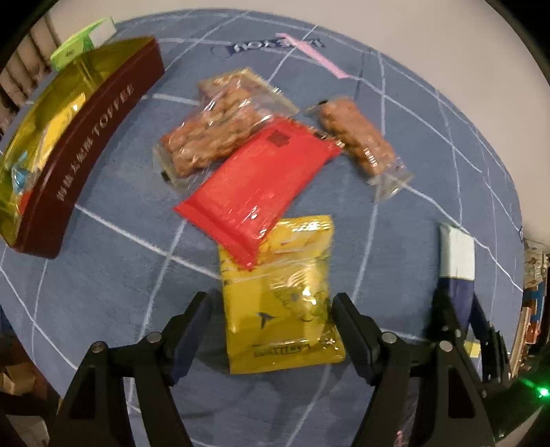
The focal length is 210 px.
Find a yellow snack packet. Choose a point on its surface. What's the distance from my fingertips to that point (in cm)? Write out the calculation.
Where the fingertips would meet: pixel (270, 292), depth ≈ 13.1 cm
Yellow snack packet: pixel (282, 303), depth ≈ 9.3 cm
Forward = object depth − fingertip depth = 9.3 − 13.1 = -3.8 cm
Right of the fingertips ≈ 0.5 cm
Down from the fingertips ≈ -0.5 cm
Distance = √(forward² + right² + down²) = √((-3.8)² + 0.5² + (-0.5)²) = 3.9 cm
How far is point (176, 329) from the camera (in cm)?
7.2
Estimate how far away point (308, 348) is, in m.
0.09
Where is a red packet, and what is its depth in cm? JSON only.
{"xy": [254, 196], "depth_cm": 9.9}
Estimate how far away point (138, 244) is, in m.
0.10
